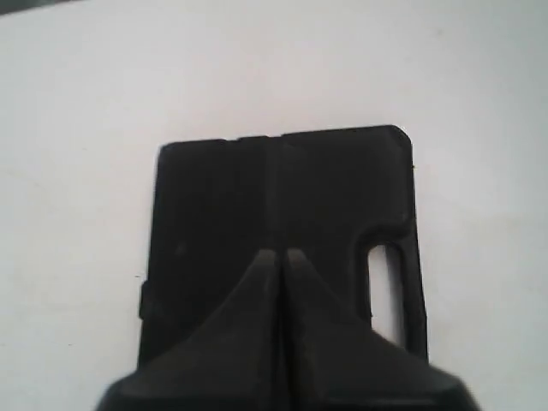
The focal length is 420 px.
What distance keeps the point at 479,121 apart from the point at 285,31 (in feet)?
0.682

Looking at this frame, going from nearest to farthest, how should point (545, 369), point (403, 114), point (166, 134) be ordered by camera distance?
point (545, 369), point (403, 114), point (166, 134)

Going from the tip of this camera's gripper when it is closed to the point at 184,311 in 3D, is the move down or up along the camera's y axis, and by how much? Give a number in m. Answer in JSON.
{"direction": "down", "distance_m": 0.065}

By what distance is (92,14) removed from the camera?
1.645 ft

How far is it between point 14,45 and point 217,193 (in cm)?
36.1

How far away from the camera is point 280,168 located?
0.339 meters

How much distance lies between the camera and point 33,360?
15.75 inches

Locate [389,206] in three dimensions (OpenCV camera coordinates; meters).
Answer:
(0.086, 0.014, 0.312)

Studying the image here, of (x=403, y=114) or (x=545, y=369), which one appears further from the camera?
(x=403, y=114)

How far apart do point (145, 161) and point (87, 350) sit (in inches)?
7.34

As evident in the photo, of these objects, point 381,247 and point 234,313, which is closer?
point 234,313

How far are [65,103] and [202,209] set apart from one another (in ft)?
0.794

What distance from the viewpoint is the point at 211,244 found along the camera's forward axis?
0.340 meters

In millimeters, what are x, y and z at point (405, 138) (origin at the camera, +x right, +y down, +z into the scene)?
(102, -38, 327)

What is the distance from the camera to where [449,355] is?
0.330 m

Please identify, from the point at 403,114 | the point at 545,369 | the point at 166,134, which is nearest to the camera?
the point at 545,369

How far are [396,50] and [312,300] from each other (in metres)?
0.371

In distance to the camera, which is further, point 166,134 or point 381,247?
point 166,134

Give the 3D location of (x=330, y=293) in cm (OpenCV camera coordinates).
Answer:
(1.2, 2.2, 9.0)

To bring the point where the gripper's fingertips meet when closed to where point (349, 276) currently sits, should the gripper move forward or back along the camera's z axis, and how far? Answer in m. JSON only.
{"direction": "forward", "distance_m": 0.187}

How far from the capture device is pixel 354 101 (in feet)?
1.318

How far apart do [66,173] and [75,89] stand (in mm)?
99

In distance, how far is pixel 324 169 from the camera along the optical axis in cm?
33.1

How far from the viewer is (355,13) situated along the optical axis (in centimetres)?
42.5

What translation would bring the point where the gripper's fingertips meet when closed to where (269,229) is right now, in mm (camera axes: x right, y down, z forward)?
(-4, -1, 208)

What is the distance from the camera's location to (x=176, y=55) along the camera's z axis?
46.0cm

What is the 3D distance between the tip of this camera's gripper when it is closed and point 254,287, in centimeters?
3.0
